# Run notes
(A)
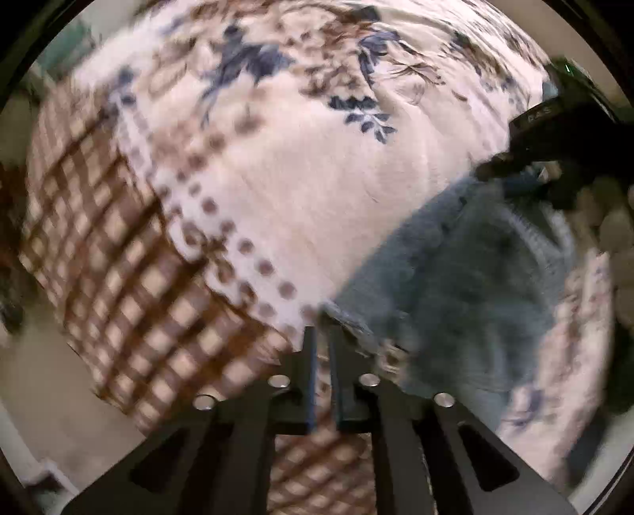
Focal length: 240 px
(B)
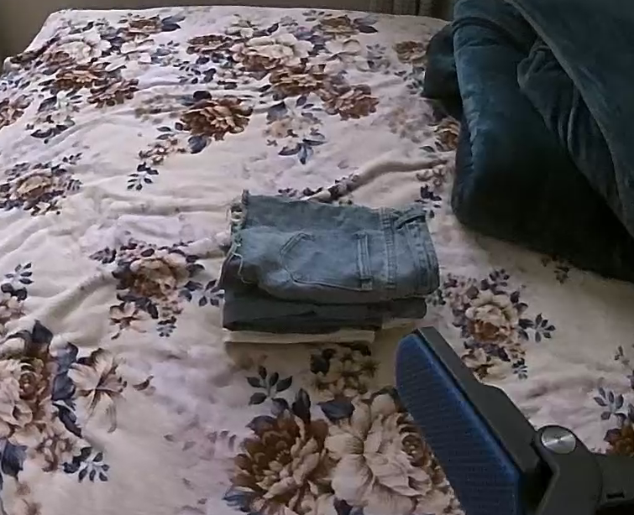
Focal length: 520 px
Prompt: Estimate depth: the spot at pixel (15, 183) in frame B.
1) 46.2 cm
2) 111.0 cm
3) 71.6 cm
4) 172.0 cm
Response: 3

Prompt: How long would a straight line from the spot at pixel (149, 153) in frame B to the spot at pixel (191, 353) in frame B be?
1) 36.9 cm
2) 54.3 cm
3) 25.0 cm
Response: 1

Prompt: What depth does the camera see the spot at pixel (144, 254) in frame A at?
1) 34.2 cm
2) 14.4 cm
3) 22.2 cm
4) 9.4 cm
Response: 2

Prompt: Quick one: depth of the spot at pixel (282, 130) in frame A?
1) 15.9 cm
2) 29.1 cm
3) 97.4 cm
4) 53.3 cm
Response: 1

